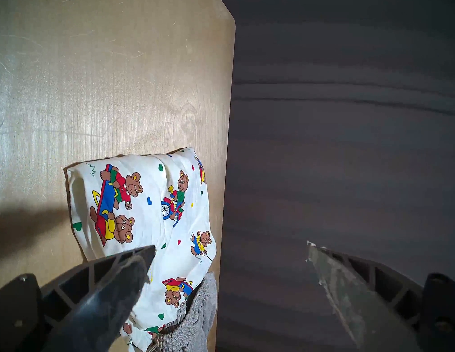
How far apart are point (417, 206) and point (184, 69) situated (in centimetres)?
102.1

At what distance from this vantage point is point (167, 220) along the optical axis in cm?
27.7

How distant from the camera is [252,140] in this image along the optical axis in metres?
1.031

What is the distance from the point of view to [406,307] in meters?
0.056

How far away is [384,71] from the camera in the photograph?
31.22 inches

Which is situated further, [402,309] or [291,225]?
[291,225]

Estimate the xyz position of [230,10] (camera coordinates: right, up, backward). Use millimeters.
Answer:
(9, 799, -988)

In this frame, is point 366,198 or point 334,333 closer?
point 366,198

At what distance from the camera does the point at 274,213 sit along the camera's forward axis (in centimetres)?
101.6

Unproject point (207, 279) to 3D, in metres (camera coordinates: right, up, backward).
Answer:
(-0.042, -0.215, -0.439)

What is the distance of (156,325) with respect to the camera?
23.9 cm

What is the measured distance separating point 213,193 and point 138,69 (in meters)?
0.303

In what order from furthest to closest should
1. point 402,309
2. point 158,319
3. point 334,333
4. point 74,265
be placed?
point 334,333
point 158,319
point 74,265
point 402,309

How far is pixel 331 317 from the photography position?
95.7 cm

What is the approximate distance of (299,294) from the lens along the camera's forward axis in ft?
3.290

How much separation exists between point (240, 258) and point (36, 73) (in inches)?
43.38

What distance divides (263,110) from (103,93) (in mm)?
857

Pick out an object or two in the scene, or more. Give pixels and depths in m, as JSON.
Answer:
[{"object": "cream teddy-bear shorts", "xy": [146, 216], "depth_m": 0.229}]
